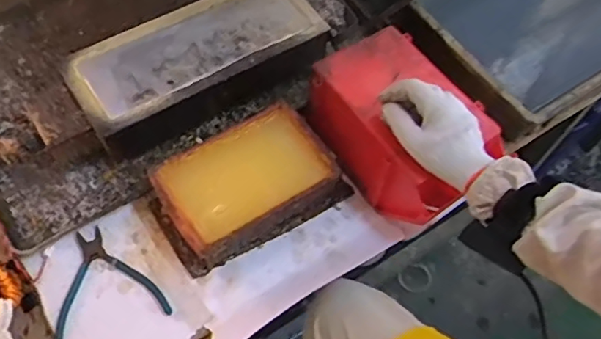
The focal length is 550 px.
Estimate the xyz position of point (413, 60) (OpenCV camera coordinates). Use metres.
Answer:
(0.143, -0.139, 0.697)

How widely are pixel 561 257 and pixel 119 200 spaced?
0.50 meters

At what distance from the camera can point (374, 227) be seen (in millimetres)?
698

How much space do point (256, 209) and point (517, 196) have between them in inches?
11.61

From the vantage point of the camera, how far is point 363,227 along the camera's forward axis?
0.69 metres

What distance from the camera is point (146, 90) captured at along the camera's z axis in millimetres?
687

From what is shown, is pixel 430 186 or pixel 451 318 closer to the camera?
pixel 430 186

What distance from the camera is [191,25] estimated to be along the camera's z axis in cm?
73.6

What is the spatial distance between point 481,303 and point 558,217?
45.58 inches

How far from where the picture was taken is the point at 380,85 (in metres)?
0.67

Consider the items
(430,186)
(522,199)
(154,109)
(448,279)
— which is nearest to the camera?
(522,199)

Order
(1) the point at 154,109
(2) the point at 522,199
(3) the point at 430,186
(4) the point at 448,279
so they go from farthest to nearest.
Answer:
(4) the point at 448,279 → (1) the point at 154,109 → (3) the point at 430,186 → (2) the point at 522,199

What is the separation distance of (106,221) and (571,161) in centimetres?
160.5

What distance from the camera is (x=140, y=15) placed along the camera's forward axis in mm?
837

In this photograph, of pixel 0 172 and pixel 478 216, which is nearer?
pixel 478 216

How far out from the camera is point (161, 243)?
2.202 ft

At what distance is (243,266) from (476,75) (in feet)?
1.36

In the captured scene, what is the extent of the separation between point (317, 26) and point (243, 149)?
214 millimetres

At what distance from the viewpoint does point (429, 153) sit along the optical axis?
1.878 feet

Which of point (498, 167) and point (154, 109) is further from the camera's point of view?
point (154, 109)

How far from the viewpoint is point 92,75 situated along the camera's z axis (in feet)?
2.26

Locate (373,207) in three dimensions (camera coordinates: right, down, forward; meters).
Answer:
(0.094, 0.049, 0.707)

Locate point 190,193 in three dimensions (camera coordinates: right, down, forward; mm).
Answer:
(-131, 29, 655)
